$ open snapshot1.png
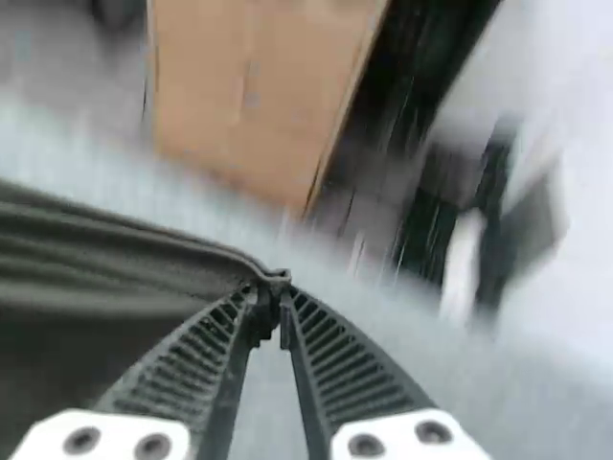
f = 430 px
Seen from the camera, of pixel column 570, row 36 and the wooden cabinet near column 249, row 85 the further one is pixel column 570, row 36.
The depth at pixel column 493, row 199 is 139.2 cm.
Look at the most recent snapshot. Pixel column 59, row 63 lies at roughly 166.0 cm from the camera.
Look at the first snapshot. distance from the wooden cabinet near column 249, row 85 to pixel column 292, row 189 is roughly 29.7 cm
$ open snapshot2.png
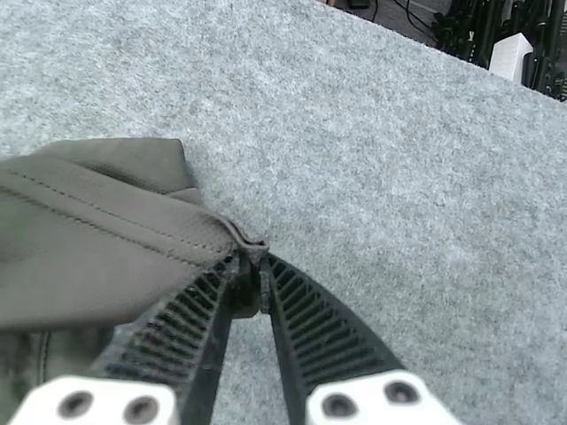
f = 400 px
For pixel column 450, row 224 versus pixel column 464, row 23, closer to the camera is pixel column 450, row 224.
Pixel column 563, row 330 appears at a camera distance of 18.3 cm.
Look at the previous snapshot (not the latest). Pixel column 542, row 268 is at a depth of 104.3 cm.
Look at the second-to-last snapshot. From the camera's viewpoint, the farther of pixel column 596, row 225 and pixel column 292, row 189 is pixel column 292, row 189.
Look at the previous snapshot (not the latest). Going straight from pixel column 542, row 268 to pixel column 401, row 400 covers 110.7 cm.
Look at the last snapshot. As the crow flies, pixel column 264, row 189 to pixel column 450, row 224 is 9.2 cm.
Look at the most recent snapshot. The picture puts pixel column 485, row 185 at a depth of 20.2 cm.
